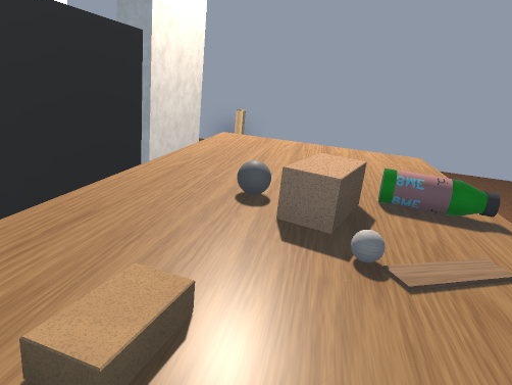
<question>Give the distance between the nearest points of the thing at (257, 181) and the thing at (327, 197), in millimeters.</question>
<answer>39 mm.</answer>
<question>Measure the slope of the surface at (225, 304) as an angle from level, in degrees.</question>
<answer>0 deg.</answer>
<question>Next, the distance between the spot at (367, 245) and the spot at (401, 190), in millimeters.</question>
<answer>186 mm.</answer>
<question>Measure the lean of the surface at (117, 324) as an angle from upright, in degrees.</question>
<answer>90 deg.</answer>
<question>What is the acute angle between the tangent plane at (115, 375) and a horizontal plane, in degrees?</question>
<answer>90 deg.</answer>
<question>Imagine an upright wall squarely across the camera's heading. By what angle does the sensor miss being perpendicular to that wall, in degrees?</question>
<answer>73 deg.</answer>
